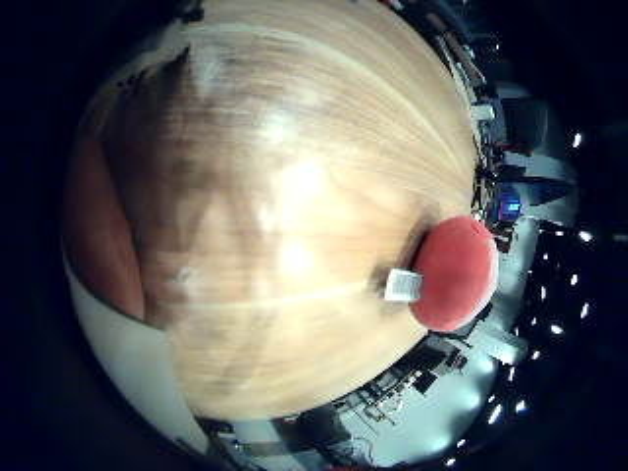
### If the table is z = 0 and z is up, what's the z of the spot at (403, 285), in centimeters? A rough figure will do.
It's 2cm up.

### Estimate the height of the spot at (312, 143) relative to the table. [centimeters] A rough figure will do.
It's 0cm up.

